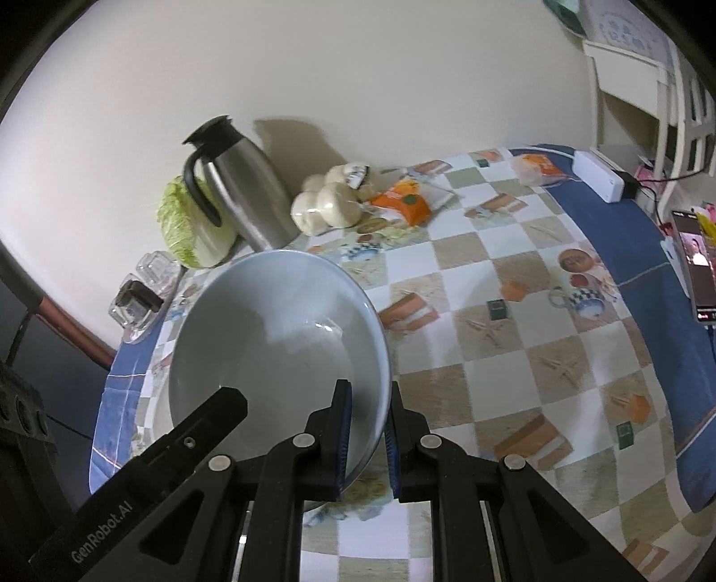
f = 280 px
Operator: Farther one, the spot at pixel (133, 239) or the spot at pixel (475, 173)? Format: JSON
Robot: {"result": "spot at pixel (133, 239)"}
Operator: Farther one, the spot at pixel (296, 391) or the spot at pixel (292, 514)? Format: JSON
Robot: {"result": "spot at pixel (296, 391)"}
Operator: Farther one, the spot at pixel (263, 431) or the spot at pixel (279, 179)? Format: JSON
Robot: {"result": "spot at pixel (279, 179)"}
Operator: If I'm looking through this camera, how far away is the spot at pixel (262, 107), in cm? Format: JSON
Robot: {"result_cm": 38.5}
